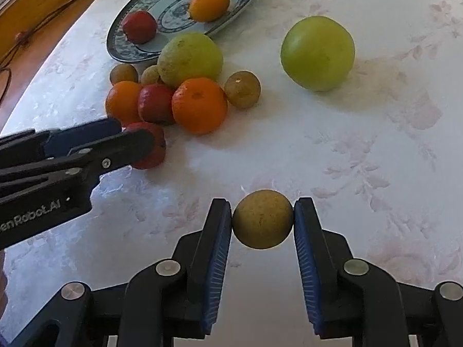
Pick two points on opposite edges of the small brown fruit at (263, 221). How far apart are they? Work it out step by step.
Real span ≈ 2.3 cm
Opposite edges: (263, 189), (263, 249)
Apparent span = 249 − 189 = 60 px
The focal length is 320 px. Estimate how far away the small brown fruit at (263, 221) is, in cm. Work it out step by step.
Depth = focal length × real span ÷ apparent span = 320 × 2.3 ÷ 60 = 12.3 cm
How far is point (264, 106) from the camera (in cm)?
21.0
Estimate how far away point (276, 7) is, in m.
0.269
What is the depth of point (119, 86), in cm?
22.2
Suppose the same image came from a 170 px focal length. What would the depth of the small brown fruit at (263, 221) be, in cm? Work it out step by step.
Depth = focal length × real span ÷ apparent span = 170 × 2.3 ÷ 60 = 6.5 cm
